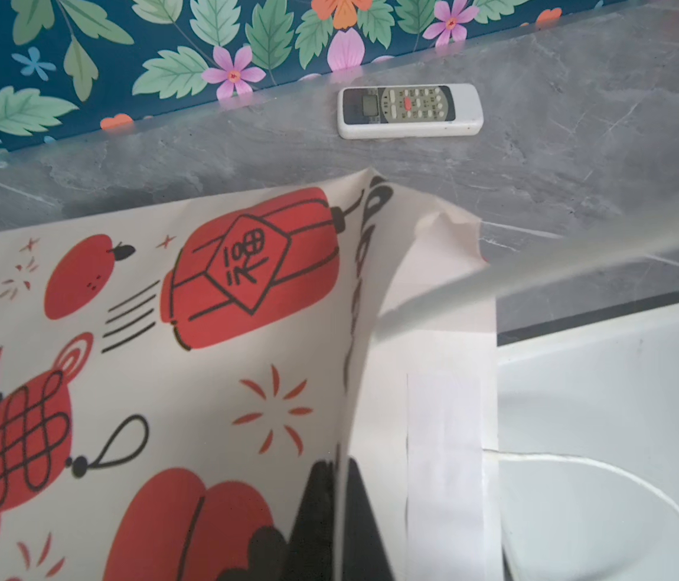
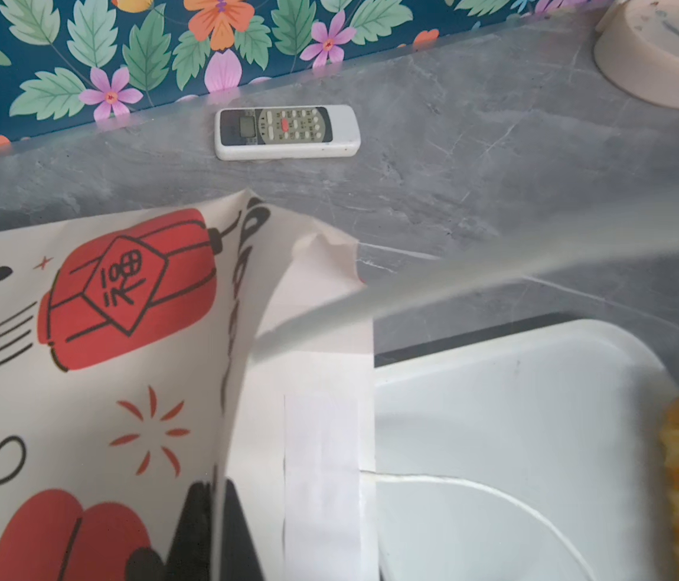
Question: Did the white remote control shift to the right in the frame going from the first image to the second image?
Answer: no

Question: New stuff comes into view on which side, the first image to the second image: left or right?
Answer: right

